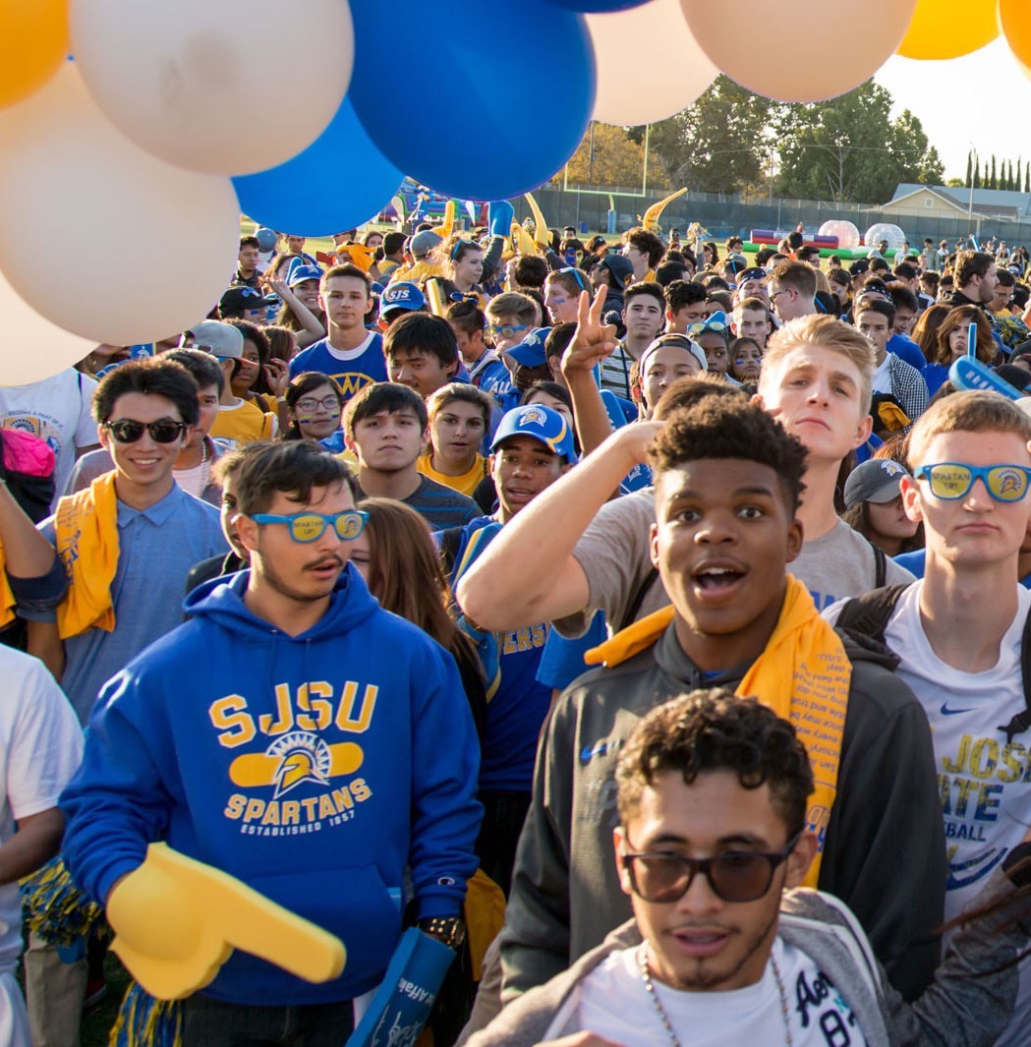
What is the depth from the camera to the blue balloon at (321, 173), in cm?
254.3
